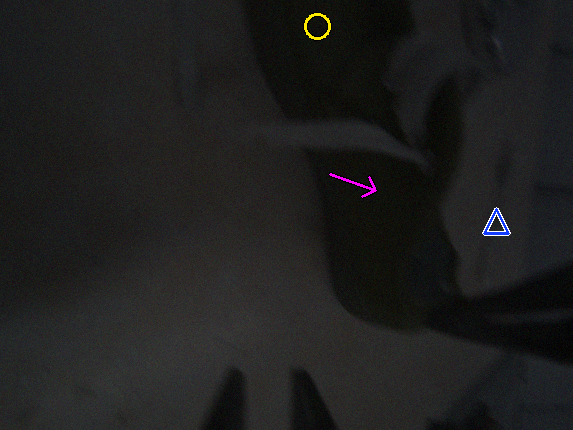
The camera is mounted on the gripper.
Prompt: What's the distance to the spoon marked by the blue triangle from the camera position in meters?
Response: 0.401

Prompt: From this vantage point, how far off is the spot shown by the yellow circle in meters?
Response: 0.128

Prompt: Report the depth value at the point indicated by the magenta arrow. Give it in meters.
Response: 0.144

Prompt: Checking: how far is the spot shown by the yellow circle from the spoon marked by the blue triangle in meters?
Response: 0.393

